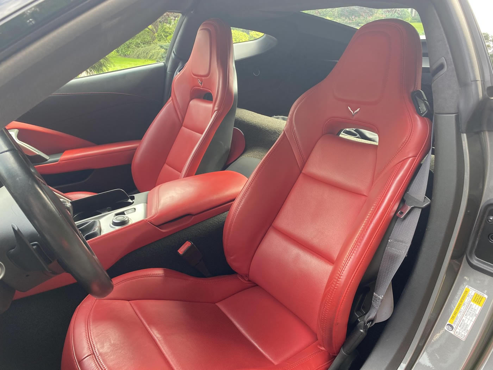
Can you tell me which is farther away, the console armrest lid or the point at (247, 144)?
The point at (247, 144)
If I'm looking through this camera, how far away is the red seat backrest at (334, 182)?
4.0 feet
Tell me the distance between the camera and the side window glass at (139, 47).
5.6 feet
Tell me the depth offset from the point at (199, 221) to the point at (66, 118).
2.3 feet
